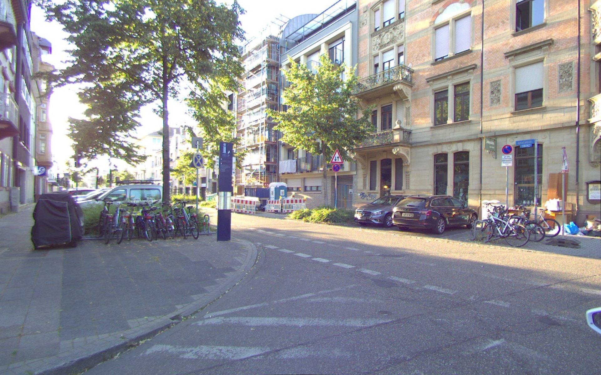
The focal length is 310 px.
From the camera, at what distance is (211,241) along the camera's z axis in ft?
28.4

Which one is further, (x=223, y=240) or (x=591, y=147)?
(x=591, y=147)

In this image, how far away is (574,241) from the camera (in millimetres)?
9529

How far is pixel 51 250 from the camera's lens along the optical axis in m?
6.61

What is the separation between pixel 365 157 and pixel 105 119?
1643cm

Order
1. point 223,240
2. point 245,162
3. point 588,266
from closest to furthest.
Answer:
point 588,266 < point 223,240 < point 245,162

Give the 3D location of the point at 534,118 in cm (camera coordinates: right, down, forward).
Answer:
(1087, -320, 1444)

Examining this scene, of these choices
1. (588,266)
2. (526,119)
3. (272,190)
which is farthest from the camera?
(272,190)

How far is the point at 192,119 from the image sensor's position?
14613 millimetres

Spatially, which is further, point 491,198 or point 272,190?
point 272,190

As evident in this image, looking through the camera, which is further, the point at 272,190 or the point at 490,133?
the point at 272,190

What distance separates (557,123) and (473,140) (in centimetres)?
367

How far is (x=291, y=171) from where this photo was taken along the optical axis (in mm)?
29526

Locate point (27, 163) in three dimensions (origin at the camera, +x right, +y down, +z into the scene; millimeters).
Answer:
(-23913, -2221, 26796)

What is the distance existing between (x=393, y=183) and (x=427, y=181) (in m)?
2.57

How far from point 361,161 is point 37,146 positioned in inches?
1479

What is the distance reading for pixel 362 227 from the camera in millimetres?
13551

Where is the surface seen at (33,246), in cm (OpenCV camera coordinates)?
(-604, 122, 692)

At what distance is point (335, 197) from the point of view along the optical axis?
25909mm

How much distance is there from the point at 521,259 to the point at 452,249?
5.14ft

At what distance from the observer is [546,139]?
14115 millimetres

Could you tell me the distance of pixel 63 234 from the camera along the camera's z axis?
22.9 ft

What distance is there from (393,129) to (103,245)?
16.7m
